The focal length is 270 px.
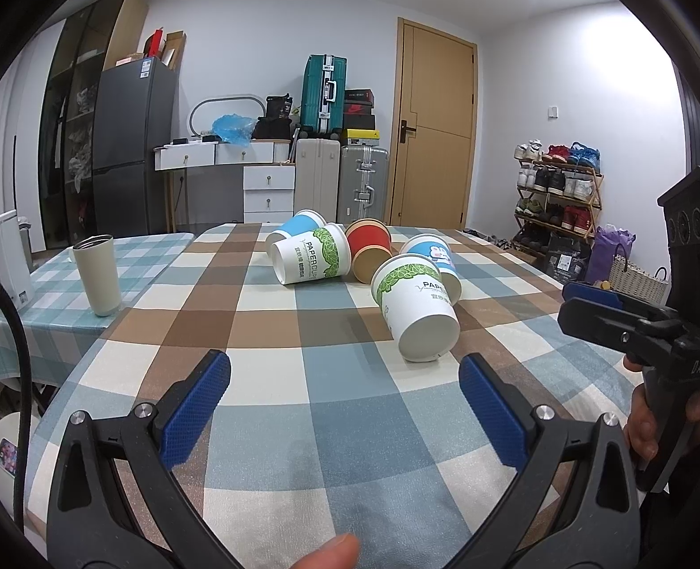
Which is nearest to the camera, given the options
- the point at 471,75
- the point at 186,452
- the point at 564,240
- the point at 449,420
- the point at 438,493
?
the point at 186,452

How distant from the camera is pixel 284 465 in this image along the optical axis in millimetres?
140

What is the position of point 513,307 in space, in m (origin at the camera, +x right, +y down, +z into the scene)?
(0.249, 0.036, 0.364)

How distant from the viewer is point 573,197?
149.8cm

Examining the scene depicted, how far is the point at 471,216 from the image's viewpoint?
2.96 m

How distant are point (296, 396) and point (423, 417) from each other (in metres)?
0.10

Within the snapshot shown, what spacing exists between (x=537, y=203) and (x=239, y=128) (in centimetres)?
253.8

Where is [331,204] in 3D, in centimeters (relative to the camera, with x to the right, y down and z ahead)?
(-12.4, -55.4, 184.1)

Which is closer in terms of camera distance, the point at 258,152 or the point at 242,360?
the point at 242,360

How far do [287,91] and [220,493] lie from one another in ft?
8.46

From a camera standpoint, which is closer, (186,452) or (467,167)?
(186,452)

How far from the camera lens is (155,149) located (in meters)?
1.70

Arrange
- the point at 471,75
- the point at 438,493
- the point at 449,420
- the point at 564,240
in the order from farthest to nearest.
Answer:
the point at 471,75, the point at 564,240, the point at 449,420, the point at 438,493

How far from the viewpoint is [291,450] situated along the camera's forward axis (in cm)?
15.2

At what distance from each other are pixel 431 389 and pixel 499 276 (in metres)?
0.36

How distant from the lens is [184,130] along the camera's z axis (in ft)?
6.28

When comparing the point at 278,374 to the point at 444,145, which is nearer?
the point at 278,374

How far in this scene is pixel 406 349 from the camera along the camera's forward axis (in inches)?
9.14

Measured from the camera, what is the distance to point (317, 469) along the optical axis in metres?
0.14

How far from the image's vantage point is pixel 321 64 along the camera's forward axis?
145.0 cm

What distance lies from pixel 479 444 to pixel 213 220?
266.0 cm

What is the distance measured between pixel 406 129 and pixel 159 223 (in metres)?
2.58

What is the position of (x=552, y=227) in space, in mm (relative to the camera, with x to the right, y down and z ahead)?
(1650, -455, 1747)
